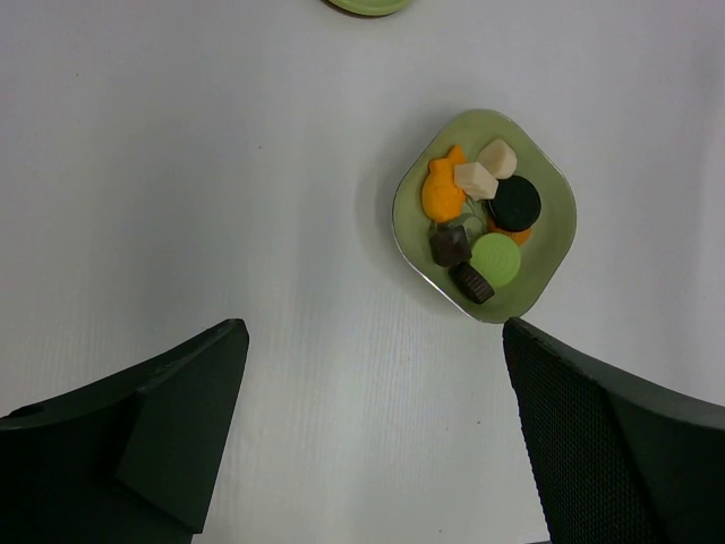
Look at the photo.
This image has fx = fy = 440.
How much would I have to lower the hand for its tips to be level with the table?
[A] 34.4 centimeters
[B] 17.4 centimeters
[B]
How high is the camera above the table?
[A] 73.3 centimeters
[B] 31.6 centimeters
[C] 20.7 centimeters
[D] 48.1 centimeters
[B]
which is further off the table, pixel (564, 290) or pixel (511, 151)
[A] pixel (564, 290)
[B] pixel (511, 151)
[B]
